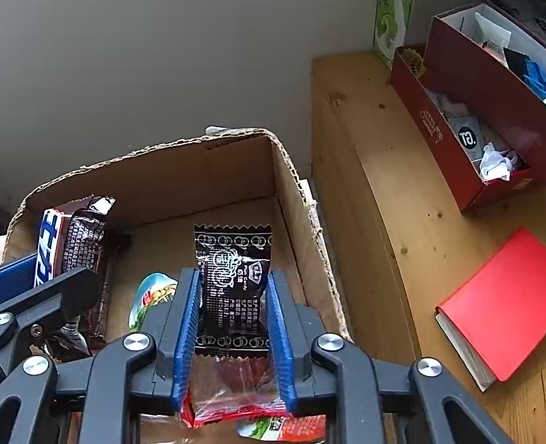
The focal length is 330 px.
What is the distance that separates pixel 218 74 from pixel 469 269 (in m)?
0.581

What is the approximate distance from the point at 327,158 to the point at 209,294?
0.659m

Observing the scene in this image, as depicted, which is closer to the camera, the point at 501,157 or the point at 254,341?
the point at 254,341

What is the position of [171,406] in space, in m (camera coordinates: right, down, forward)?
(-0.022, 0.043, 0.066)

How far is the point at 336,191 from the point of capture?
71.9 centimetres

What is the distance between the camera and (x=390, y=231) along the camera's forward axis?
1.531 feet

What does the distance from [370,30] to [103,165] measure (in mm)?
642

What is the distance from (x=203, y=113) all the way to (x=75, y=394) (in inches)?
28.37

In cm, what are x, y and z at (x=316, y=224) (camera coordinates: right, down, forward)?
(1.8, 0.1, 13.7)

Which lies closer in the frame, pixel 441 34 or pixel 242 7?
pixel 441 34

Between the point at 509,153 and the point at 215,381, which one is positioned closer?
the point at 215,381

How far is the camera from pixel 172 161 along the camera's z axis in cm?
17.2

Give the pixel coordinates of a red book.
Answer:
(508, 307)

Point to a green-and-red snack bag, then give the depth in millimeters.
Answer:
(152, 294), 162 millimeters

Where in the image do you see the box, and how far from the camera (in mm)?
[147,173], 175 mm

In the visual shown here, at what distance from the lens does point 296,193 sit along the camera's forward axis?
150mm

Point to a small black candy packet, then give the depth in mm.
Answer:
(234,281), 118 mm

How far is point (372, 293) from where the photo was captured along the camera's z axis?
1.887 feet

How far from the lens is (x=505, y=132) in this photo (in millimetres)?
405

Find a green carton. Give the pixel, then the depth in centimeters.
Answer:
(394,0), 46.7 centimeters

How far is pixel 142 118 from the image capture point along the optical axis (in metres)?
0.676

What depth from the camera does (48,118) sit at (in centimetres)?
58.8
